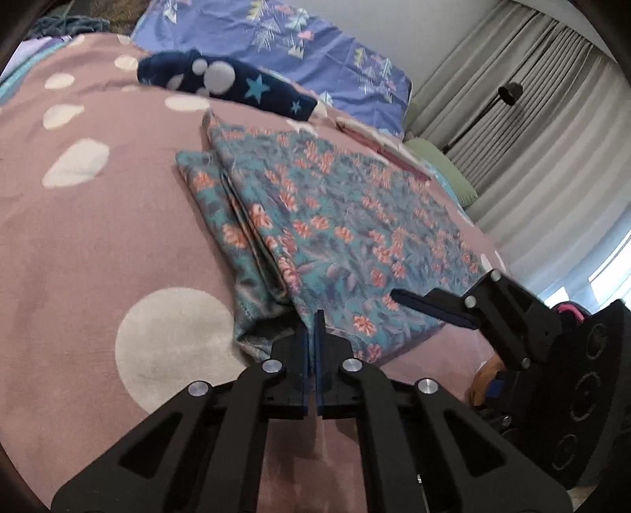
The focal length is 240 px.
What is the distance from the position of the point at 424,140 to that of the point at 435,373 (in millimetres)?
1517

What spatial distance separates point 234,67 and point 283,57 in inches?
26.60

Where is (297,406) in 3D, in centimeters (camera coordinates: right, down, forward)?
(-0.5, 4.3, 6.1)

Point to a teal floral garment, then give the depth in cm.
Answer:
(327,233), 17.1 cm

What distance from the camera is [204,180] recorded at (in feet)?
0.516

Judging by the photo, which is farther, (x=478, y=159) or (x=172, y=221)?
(x=478, y=159)

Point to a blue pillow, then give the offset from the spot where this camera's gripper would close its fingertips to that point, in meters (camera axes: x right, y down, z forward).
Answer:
(315, 51), offset (0.009, -0.965, 0.681)

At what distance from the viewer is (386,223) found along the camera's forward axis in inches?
9.43

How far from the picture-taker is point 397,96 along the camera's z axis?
113.0 cm

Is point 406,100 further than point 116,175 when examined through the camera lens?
Yes

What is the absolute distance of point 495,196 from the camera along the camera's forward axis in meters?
1.088

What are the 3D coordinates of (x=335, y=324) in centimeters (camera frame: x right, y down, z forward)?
(1.1, 3.6, 12.5)

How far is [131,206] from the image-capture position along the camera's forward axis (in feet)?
0.411

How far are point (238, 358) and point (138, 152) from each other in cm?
18.2

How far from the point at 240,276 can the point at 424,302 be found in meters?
0.098

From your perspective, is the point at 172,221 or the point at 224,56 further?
the point at 224,56

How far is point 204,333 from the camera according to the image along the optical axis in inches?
4.43

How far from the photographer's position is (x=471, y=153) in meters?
1.144

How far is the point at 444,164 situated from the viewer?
45.46 inches

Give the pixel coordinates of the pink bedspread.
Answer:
[98, 236]
